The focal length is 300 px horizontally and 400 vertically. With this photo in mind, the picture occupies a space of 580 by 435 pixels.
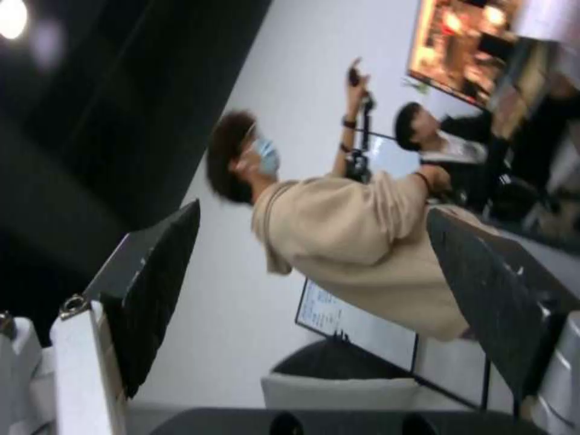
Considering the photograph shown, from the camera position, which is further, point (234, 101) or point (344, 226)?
point (234, 101)

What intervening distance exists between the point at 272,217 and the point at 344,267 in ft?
0.831

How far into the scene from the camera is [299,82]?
319.8 cm

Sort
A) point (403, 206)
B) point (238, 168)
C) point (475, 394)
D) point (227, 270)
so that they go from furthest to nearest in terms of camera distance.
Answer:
point (227, 270)
point (475, 394)
point (238, 168)
point (403, 206)

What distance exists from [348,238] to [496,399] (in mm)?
2104

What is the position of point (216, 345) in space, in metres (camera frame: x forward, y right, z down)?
(2.715, -0.669, 0.882)

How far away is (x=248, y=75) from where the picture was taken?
3.352 m

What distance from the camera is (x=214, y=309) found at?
280.5 centimetres

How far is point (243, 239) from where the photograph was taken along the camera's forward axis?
9.609 feet

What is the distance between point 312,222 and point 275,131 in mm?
2351

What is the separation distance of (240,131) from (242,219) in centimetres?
189.2

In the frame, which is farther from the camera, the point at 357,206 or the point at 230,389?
the point at 230,389

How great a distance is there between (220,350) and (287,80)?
2.215 metres

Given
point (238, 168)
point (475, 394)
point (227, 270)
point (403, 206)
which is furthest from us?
point (227, 270)

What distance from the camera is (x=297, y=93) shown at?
316.9 cm

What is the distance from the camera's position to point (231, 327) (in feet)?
8.973

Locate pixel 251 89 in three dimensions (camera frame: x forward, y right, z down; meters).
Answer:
(3.303, -0.425, -1.097)

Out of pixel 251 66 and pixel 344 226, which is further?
pixel 251 66

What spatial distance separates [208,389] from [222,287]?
2.278 feet

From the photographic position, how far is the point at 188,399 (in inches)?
103.28

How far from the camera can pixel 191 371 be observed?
2671 mm

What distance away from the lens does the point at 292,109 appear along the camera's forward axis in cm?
312.9

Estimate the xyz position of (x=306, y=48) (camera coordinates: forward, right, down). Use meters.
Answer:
(3.292, 0.195, -1.448)
